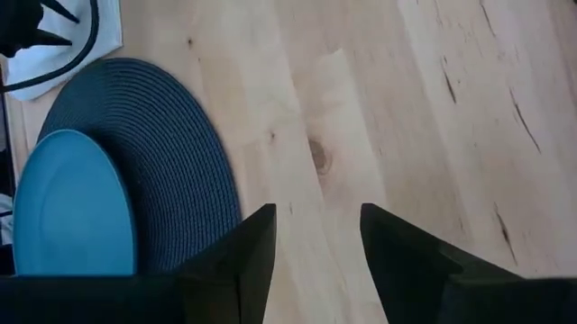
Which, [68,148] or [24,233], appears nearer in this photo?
[68,148]

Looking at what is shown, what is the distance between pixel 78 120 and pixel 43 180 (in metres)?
0.109

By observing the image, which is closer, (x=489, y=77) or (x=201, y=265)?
(x=201, y=265)

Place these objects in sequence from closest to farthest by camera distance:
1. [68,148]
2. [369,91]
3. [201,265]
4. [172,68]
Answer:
[201,265], [369,91], [172,68], [68,148]

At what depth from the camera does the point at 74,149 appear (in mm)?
354

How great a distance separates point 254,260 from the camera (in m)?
0.069

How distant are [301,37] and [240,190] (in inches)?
5.30

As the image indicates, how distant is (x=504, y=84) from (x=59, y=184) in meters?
0.484

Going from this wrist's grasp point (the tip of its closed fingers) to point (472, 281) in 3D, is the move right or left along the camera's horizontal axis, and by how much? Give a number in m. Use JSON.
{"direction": "right", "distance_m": 0.024}

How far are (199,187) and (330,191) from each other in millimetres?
127

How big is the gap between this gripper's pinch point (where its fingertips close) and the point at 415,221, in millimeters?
108

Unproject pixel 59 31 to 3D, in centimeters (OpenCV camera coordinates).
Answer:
(-30.5, -17.6, 38.3)

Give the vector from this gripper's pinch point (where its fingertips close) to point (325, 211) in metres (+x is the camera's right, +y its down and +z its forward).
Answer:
(0.016, 0.017, 0.108)

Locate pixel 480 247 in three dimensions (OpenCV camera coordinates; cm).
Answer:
(11.3, 5.0, 17.2)

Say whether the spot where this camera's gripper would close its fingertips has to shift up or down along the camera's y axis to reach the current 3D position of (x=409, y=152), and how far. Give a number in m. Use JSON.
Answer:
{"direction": "up", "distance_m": 0.026}

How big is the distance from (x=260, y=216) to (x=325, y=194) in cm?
13.0

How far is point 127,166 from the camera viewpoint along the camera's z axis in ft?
1.046

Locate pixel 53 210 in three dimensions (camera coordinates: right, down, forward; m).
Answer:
(-0.320, 0.063, 0.391)

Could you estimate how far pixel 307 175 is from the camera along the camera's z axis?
223 mm

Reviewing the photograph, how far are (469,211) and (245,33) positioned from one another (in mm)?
217

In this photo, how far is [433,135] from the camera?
184 millimetres

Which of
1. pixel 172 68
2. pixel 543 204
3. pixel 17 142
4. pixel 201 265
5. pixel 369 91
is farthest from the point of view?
pixel 17 142

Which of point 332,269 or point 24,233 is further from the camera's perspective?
point 24,233

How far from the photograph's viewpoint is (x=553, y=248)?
15.6 cm

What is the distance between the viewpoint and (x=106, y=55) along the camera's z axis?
342 mm

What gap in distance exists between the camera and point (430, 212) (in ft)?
0.605

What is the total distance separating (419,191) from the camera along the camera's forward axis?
0.614 feet
